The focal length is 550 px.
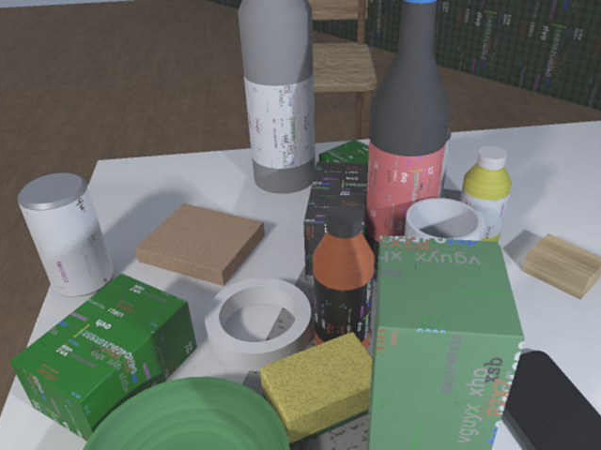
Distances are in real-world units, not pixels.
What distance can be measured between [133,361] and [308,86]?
39.6cm

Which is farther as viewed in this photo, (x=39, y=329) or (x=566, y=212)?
(x=566, y=212)

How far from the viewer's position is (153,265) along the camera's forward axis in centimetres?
64.2

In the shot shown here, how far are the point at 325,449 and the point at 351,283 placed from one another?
13.5cm

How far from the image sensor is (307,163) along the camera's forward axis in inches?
29.49

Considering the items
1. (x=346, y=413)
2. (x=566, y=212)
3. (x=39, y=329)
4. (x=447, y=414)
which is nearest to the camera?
(x=447, y=414)

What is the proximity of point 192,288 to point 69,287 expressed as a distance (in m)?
0.128

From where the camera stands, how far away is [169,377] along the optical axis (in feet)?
1.681

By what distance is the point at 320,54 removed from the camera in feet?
6.628

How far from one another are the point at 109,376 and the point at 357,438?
0.205m

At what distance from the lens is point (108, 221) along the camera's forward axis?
719 millimetres

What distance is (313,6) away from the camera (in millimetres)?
2029

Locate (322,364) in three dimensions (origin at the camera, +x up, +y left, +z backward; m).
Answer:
(-0.118, -0.019, -0.467)

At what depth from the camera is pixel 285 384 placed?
1.479 feet

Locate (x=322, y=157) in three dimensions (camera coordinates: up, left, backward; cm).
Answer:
(9.5, -3.1, -78.2)

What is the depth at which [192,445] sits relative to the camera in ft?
1.469

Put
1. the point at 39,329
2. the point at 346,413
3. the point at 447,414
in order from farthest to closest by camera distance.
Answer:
the point at 39,329 → the point at 346,413 → the point at 447,414

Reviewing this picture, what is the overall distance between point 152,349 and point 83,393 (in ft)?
0.227

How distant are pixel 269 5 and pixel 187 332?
36.9cm

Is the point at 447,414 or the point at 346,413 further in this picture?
the point at 346,413

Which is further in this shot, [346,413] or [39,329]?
[39,329]

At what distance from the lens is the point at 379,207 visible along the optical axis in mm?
572

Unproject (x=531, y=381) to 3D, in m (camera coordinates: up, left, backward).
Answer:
(-0.137, -0.202, -0.481)
